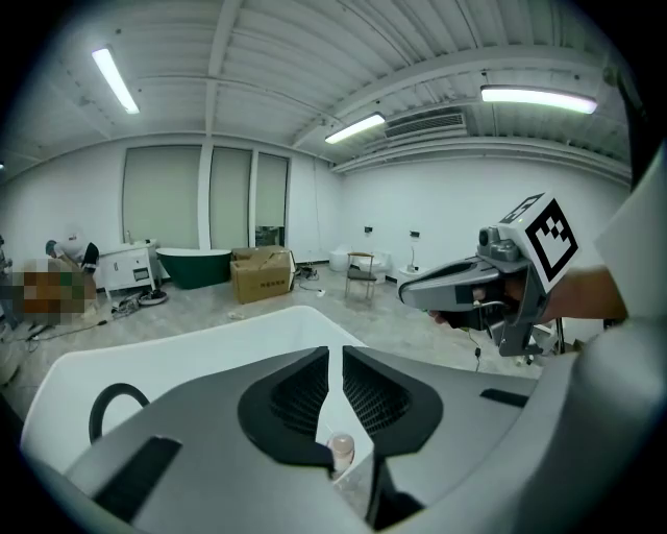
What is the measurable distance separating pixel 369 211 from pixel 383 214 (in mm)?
401

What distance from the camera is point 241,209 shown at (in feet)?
9.786

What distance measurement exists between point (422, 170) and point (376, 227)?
1558mm

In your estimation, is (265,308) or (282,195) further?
(282,195)

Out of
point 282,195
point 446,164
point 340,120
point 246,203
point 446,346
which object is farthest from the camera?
point 282,195

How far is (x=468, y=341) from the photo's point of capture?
1.441 m

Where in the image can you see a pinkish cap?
(342, 451)

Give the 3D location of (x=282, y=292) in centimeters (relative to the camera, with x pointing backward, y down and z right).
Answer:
(-233.4, 38.5, -78.0)

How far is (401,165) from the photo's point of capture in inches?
110.20

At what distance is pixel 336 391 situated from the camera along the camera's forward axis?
27.84 inches

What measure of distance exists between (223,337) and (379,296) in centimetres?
236.1

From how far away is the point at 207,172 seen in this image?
7.445ft

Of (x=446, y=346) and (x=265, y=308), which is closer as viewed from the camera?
(x=446, y=346)

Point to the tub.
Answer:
(156, 348)

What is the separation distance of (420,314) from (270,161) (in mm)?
4181

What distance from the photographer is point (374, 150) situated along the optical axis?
2.842 m

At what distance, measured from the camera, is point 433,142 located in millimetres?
1873

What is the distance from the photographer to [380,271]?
325.5 cm

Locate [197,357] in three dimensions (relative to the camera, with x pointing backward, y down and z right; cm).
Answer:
(-54.6, 42.5, -64.5)
